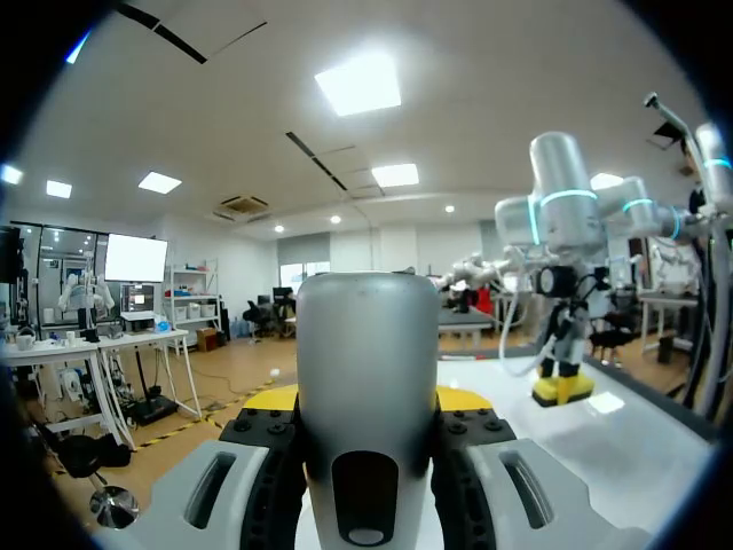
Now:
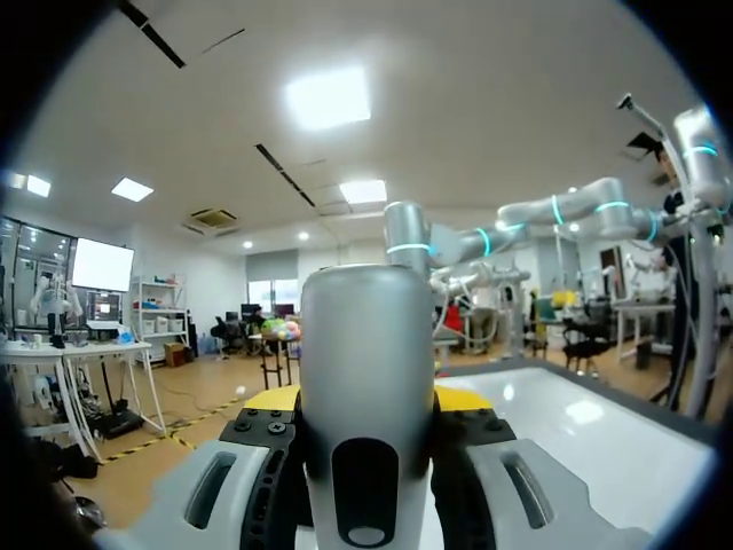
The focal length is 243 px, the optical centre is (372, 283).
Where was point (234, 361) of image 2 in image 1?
[266, 344]
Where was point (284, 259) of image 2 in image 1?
[316, 242]
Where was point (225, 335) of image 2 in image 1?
[257, 318]
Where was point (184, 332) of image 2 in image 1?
[217, 317]
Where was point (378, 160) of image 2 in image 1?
[409, 145]
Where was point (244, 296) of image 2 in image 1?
[276, 279]
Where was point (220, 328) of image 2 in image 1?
[252, 312]
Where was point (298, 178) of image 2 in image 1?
[329, 163]
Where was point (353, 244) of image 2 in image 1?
[385, 227]
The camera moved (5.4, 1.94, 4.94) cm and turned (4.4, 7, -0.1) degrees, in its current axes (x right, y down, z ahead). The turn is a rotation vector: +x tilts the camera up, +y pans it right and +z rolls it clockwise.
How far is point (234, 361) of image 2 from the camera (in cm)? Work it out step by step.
Match in image 1: (266, 344)
Lens distortion: too large to triangulate
Depth ≈ 389.1 cm
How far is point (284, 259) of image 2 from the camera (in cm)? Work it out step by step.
Match in image 1: (316, 242)
Lens distortion: small
Corrected for the turn = (316, 242) rotated by (-4.4, -7, 0.1) degrees = (284, 260)
Disparity in y = 260 - 259 = 1 px, too small to triangulate
Depth ≈ 535.1 cm
